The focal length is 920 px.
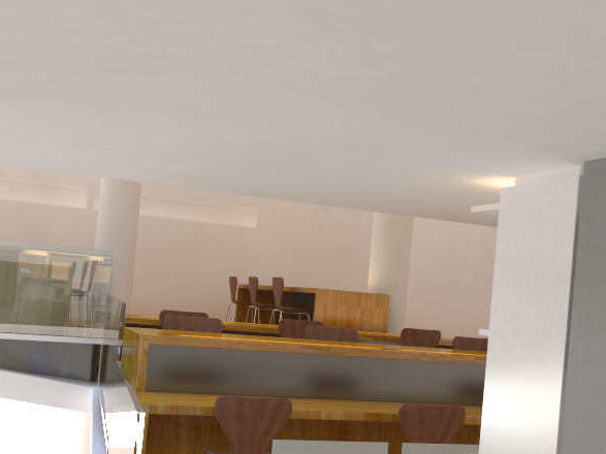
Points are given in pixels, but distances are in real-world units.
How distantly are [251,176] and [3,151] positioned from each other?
72cm

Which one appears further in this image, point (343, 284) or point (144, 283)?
point (343, 284)

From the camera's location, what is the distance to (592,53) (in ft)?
3.92

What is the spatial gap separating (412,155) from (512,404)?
2.12 ft

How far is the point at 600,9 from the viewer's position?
1030 millimetres

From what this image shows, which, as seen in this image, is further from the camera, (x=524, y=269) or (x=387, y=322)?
(x=387, y=322)

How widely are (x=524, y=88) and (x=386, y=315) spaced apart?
25.0ft

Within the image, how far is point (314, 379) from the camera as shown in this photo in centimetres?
539

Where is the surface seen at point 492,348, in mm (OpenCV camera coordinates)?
(482, 307, 2284)

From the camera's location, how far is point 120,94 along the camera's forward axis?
1.78 metres

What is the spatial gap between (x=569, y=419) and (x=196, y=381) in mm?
3479

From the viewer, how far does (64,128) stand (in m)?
2.24

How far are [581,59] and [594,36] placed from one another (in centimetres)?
10

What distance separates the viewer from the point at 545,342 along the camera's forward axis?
2.06 meters

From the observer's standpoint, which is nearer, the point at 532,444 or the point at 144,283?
the point at 532,444

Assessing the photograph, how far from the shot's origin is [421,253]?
12.5 meters

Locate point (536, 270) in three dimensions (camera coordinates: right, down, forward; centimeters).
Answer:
(55, 10, 213)

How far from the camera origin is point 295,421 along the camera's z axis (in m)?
5.29

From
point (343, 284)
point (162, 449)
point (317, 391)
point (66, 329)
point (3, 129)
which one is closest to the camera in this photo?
point (3, 129)

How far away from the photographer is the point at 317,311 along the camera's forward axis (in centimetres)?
873

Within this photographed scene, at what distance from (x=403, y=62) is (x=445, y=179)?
116 cm

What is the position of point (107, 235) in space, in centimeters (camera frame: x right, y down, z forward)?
(-207, 10, 993)

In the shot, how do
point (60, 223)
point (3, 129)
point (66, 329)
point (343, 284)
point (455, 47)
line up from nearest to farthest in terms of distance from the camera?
point (455, 47), point (3, 129), point (66, 329), point (60, 223), point (343, 284)
